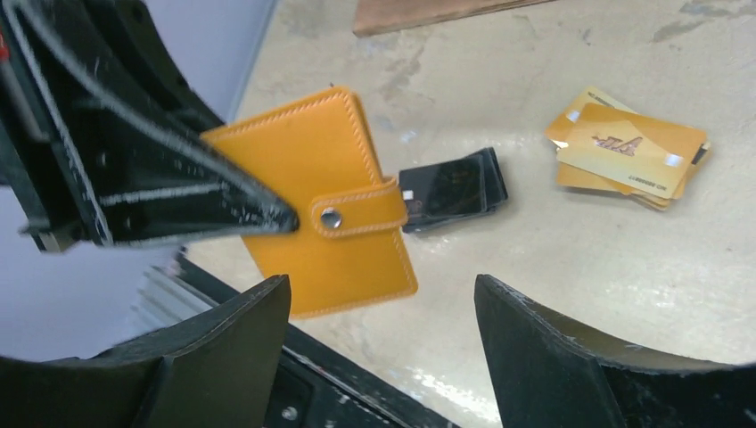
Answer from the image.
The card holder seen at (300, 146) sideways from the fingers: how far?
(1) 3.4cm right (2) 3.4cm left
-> 2
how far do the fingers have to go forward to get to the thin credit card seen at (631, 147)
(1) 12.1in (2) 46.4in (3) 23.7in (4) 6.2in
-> 4
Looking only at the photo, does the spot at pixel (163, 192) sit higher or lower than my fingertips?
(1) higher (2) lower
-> 1
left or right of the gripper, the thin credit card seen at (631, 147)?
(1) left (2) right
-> 2
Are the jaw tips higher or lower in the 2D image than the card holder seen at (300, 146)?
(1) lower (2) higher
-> 1
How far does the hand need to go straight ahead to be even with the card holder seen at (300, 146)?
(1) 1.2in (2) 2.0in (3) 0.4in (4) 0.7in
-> 2
